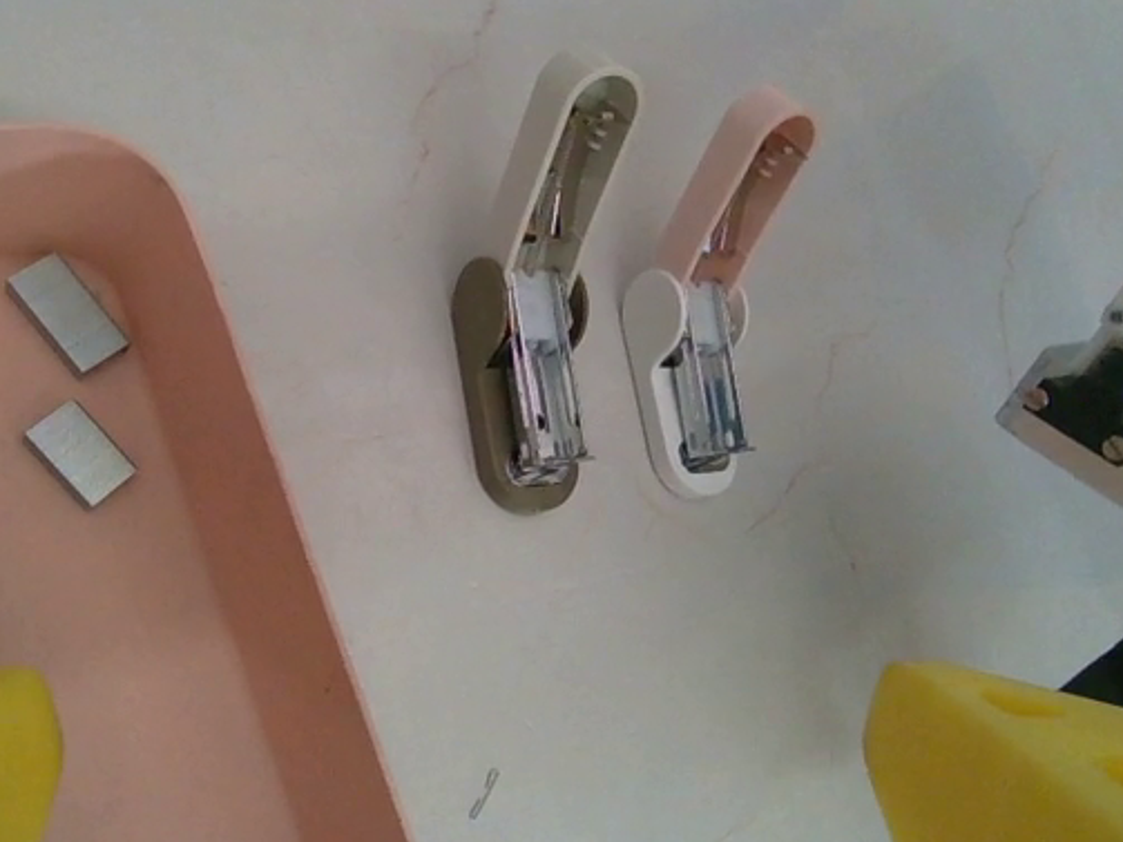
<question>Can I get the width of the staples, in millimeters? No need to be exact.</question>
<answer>Approx. 13 mm.</answer>
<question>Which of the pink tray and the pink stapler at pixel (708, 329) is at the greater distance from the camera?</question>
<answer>The pink stapler.</answer>
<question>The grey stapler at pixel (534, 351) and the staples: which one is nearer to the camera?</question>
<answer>The staples.</answer>
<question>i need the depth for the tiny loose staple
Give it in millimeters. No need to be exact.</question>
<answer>Approx. 204 mm.</answer>
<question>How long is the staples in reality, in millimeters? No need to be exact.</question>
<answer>Approx. 20 mm.</answer>
